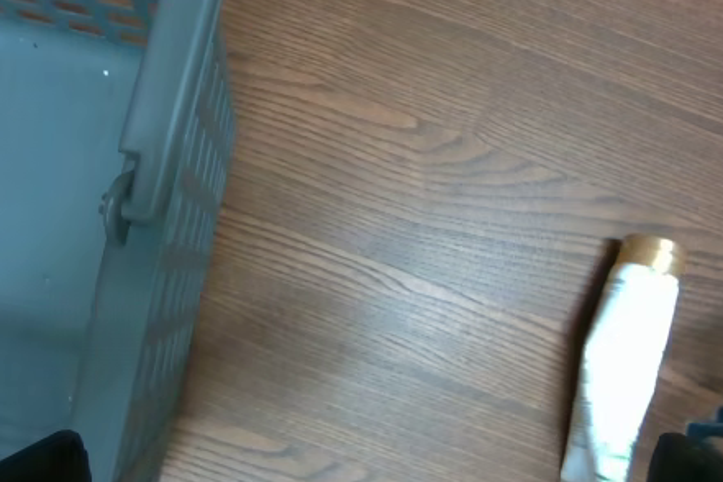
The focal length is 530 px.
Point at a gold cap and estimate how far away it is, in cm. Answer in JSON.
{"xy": [646, 250], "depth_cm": 42.5}
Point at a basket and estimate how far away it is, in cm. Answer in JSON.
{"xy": [35, 117], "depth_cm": 40.5}
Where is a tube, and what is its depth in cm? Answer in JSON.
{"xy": [628, 331], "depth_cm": 40.9}
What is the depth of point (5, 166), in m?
0.402
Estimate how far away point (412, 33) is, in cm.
44.1
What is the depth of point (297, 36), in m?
0.435
